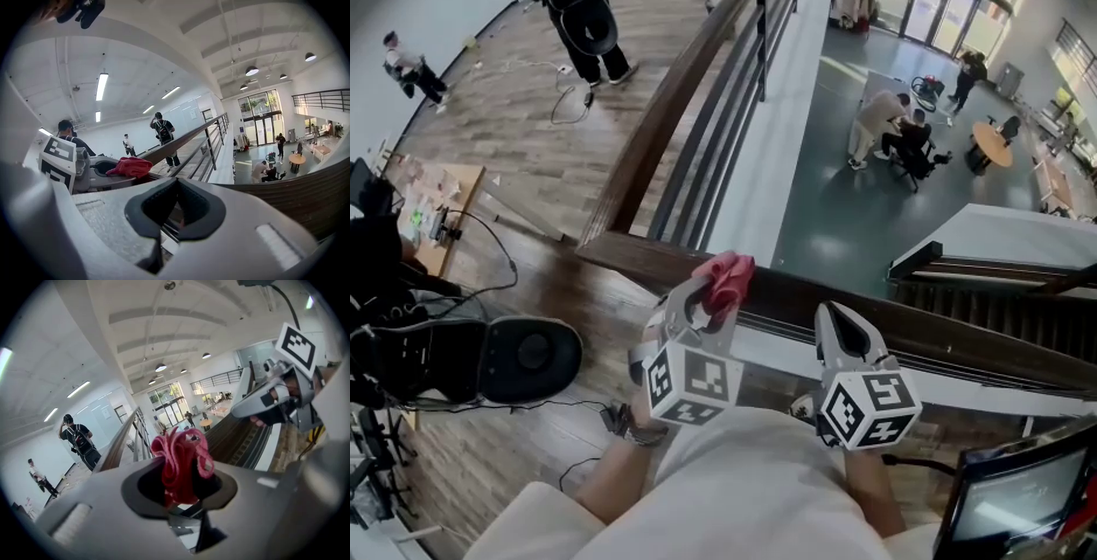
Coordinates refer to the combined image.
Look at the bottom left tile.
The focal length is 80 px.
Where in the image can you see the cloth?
(179, 464)

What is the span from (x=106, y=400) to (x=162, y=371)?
15.437ft

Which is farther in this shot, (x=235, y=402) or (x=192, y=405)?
(x=192, y=405)

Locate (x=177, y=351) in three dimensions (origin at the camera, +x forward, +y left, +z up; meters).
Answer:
(4.648, -0.114, 4.265)

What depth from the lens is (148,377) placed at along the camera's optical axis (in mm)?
6527

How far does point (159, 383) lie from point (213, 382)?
4.602 m

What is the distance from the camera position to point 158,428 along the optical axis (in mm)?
7486

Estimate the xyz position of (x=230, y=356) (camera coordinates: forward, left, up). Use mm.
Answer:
(3958, -3486, 3808)

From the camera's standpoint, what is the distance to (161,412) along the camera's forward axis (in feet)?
25.889

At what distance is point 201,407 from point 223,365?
5.161 meters

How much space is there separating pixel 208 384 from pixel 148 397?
535.6 centimetres

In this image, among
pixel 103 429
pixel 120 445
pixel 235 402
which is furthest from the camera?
pixel 103 429

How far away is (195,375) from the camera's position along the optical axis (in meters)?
7.207

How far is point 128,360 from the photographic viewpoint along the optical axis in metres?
3.420

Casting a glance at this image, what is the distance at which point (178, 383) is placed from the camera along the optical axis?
26.813ft

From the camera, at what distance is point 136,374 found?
17.773ft

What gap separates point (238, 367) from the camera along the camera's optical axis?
13.191 ft

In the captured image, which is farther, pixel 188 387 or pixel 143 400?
pixel 188 387
